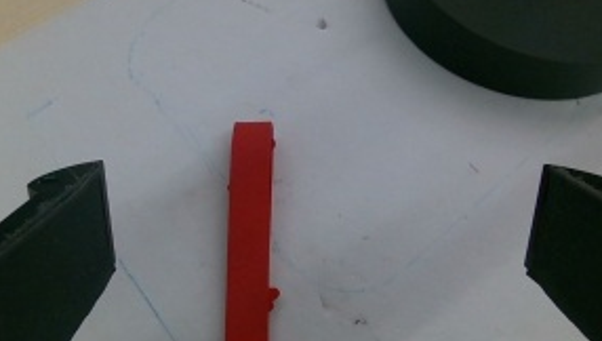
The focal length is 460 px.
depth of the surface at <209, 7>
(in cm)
23.4 cm
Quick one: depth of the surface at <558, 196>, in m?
0.092 m
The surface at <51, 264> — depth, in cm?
6.9 cm
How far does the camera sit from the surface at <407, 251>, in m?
0.191 m
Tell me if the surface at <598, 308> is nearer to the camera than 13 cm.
Yes
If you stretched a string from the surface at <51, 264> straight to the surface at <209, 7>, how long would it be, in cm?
19.3 cm
